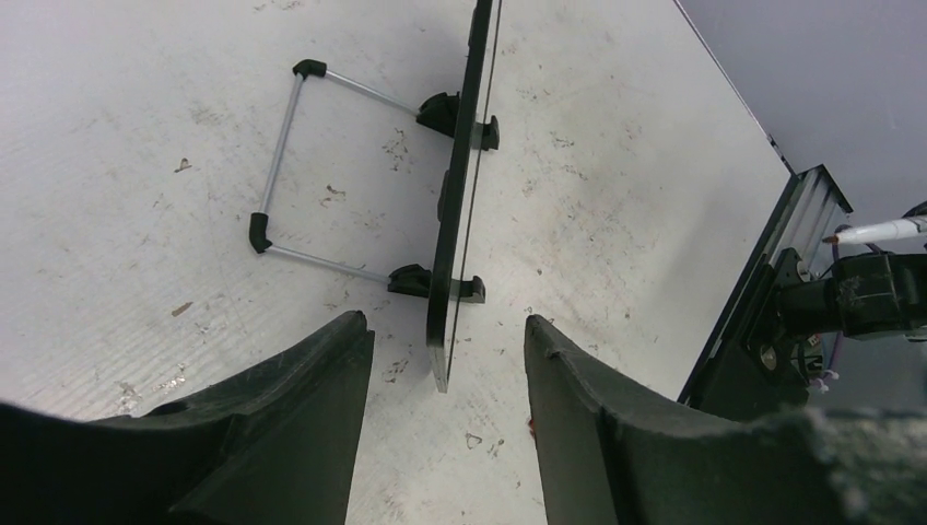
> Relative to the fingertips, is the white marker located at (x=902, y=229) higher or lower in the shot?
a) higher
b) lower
a
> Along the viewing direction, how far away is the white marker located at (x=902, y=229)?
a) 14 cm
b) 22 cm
b
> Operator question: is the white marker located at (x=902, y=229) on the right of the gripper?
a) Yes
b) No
a
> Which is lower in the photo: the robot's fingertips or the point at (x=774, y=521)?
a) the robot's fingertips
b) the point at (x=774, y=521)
b
